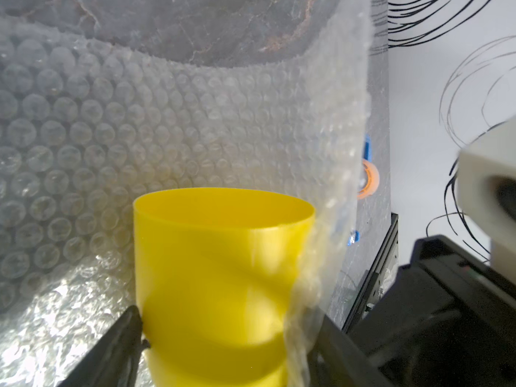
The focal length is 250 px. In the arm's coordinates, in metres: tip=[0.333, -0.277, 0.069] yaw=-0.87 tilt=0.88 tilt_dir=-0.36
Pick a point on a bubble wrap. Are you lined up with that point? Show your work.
Bubble wrap: at (30, 125)
Going straight down, the gripper lands at: (221, 311)
Error right in the picture ~ -0.045 m
Error up in the picture ~ 0.067 m
Picture right, in the arm's axes = (cos(yaw), sin(yaw)) = (cos(-0.87), sin(-0.87)) = (0.645, -0.764)
Picture up, in the arm's axes = (-sin(yaw), cos(yaw)) = (0.764, 0.645)
Move = error right * picture right + error up * picture up = -0.045 * (0.645, -0.764) + 0.067 * (0.764, 0.645) = (0.022, 0.078) m
Goal = tip + move = (0.333, -0.277) + (0.022, 0.078) = (0.355, -0.199) m
Distance to move = sqrt(0.022**2 + 0.078**2) = 0.081 m
Lined up (within 0.02 m)? 0.081 >= 0.02, so no
